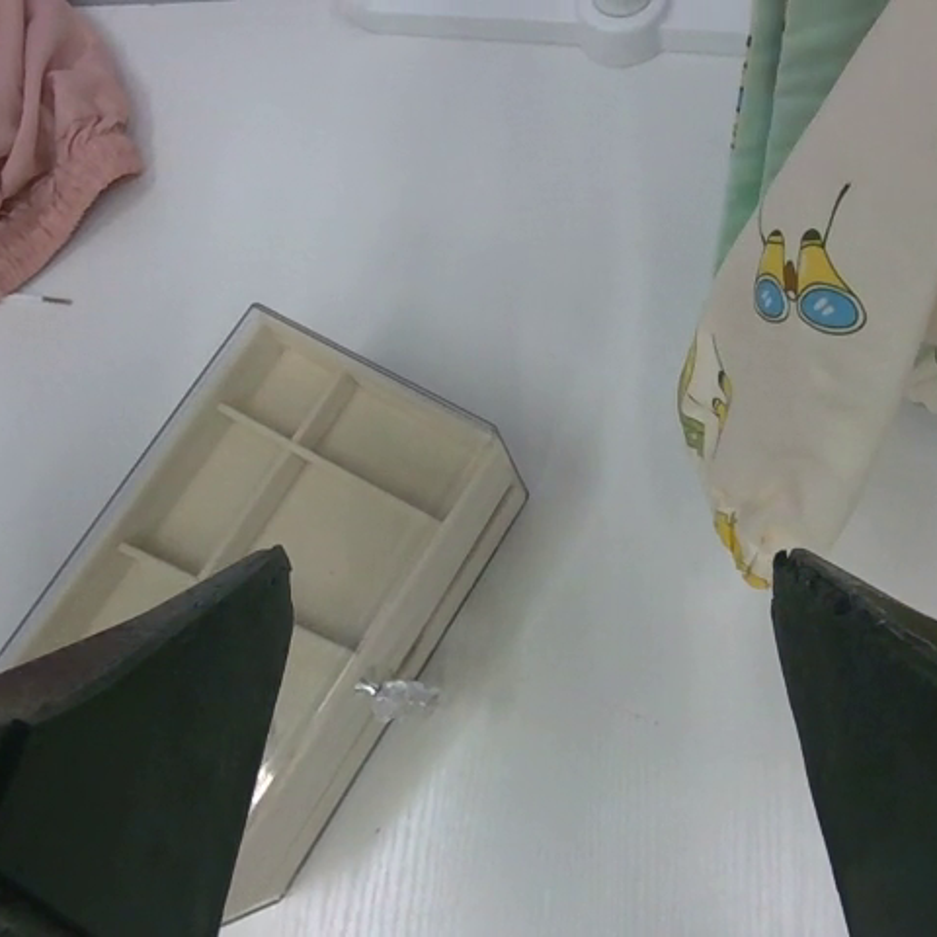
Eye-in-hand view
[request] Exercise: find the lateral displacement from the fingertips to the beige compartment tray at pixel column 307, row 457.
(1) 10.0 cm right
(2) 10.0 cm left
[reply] 2
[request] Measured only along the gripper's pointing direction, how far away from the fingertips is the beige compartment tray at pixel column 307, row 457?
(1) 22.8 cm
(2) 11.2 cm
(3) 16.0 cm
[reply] 3
